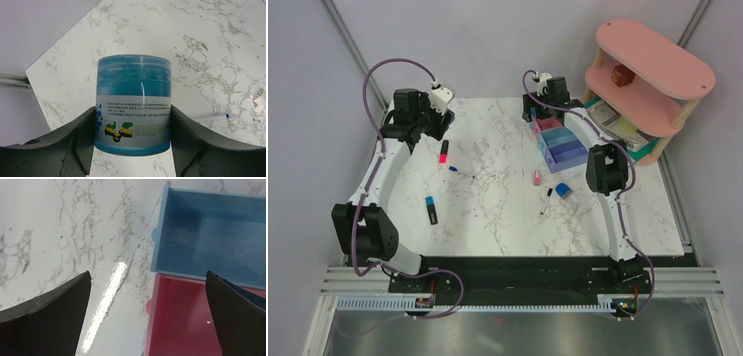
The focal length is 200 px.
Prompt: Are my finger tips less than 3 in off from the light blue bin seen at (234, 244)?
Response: no

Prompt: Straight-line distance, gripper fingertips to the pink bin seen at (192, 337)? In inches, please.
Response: about 5.0 in

